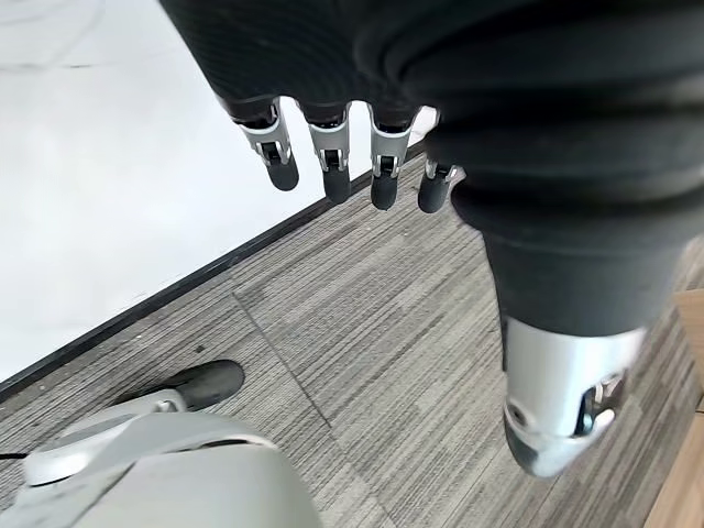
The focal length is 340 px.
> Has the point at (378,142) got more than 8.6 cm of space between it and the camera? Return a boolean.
True
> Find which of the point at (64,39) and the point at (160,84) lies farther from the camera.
point at (160,84)
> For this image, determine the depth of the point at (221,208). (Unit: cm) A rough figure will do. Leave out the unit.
46
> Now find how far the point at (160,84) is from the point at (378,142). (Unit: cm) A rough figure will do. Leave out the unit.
24
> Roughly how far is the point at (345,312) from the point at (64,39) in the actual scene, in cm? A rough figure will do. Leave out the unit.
51
